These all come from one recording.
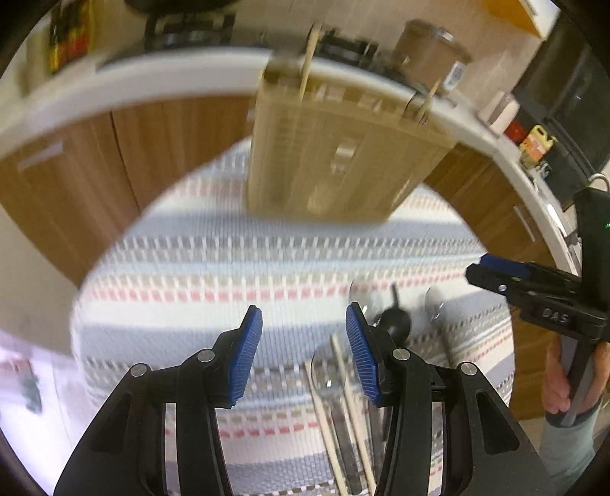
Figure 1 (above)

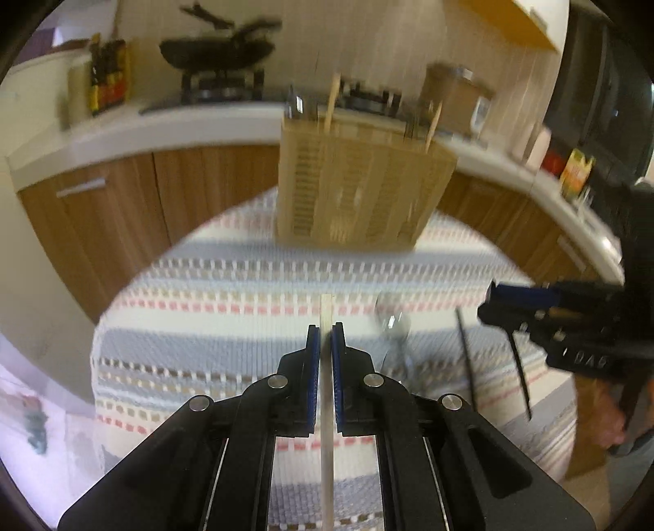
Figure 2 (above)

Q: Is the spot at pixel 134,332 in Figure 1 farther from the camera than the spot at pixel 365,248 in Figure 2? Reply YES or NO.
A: NO
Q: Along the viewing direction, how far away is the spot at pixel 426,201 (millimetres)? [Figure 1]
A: about 349 millimetres
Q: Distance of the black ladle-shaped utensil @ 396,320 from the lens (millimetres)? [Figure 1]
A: about 215 millimetres
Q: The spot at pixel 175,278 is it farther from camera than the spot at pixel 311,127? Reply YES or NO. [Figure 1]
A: YES
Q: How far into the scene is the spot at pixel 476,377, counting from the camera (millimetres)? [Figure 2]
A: about 212 millimetres
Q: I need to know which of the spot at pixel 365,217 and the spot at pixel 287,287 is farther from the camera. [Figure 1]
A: the spot at pixel 365,217
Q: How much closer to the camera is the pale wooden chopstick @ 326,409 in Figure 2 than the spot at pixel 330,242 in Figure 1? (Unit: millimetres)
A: 141 millimetres
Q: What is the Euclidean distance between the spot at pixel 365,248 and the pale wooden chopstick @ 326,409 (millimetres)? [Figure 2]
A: about 219 millimetres
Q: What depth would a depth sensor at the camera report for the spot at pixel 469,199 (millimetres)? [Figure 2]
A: about 621 millimetres
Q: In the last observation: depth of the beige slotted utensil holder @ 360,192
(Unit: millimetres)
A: about 245 millimetres
